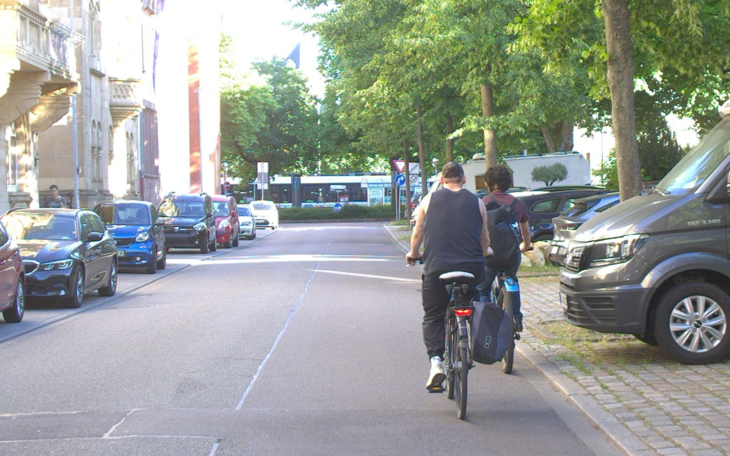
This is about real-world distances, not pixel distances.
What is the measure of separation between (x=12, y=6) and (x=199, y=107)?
50301 mm

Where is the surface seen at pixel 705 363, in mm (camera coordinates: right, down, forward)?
(2827, 1122, 12767)

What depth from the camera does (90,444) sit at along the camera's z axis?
31.8 ft

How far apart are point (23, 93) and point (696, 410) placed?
24546 mm

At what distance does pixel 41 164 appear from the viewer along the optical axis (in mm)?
36314

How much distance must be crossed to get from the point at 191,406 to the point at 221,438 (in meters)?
1.70

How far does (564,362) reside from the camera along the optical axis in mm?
13913

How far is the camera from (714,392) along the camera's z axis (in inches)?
454

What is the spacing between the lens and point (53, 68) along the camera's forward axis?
3187 cm

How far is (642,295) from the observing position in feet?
41.8

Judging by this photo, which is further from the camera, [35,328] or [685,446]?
[35,328]

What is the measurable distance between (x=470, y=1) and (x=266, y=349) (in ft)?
40.7

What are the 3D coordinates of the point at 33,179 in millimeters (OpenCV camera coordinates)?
(-7802, -1127, 36146)

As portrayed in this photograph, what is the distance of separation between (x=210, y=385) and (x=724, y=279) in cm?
445

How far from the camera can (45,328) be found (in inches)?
775

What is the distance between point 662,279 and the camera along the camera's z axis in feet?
42.0

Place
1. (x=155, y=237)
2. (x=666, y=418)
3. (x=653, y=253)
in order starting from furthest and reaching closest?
(x=155, y=237) > (x=653, y=253) > (x=666, y=418)

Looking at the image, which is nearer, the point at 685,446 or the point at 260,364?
the point at 685,446

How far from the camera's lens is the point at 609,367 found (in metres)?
13.1

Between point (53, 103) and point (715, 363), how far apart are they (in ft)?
74.3

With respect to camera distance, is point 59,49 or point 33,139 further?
point 33,139

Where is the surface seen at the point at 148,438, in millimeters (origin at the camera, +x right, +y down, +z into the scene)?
(-1388, 1340, 9841)

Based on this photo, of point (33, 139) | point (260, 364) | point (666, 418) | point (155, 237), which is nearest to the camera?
point (666, 418)
